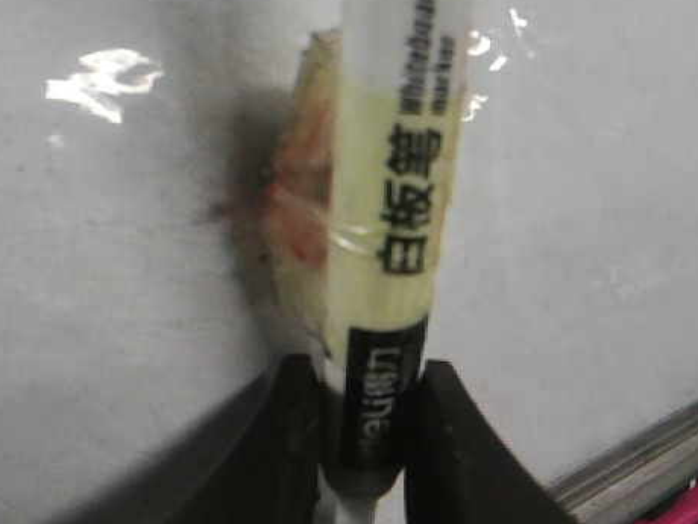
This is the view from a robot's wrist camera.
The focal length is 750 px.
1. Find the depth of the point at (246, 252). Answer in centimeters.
Approximately 11.3 cm.
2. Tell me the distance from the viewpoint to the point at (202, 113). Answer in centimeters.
10.3 cm, roughly.
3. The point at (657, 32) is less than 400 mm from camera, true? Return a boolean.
True
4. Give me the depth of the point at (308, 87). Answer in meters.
I'd say 0.099 m.
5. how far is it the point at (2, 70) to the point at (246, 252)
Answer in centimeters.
About 4.1 cm.
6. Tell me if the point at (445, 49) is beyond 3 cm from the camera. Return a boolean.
True
